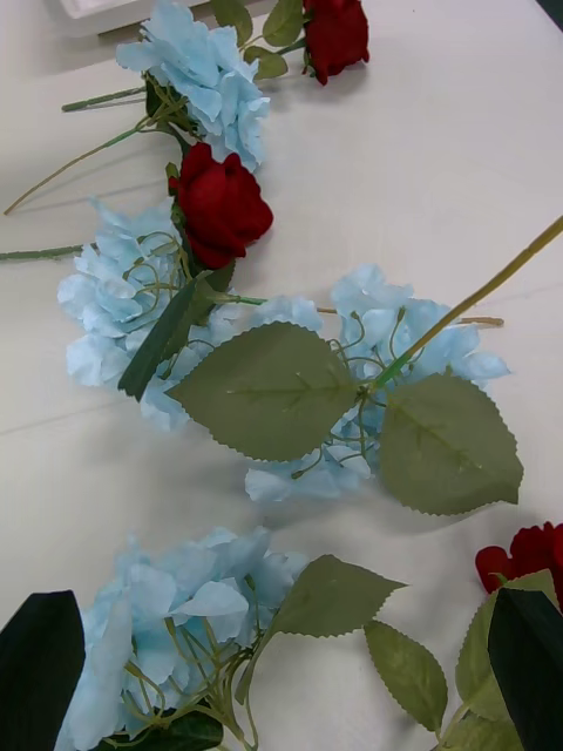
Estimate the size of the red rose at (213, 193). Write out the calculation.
Physical size ≈ 9.0 cm
Edge pixels: (192, 148), (243, 255)
Size in pixels = √((243 − 192)² + (255 − 148)²) = 119 px
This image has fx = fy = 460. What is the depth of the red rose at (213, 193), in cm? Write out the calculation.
Distance from the camera = focal length × physical size / size in pixels = 460 × 9.0 / 119 = 34.8 cm
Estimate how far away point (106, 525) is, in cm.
32.5
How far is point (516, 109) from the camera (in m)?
0.44
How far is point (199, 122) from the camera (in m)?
0.40
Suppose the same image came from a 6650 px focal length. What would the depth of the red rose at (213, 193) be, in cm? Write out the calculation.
Distance from the camera = focal length × physical size / size in pixels = 6650 × 9.0 / 119 = 502.9 cm
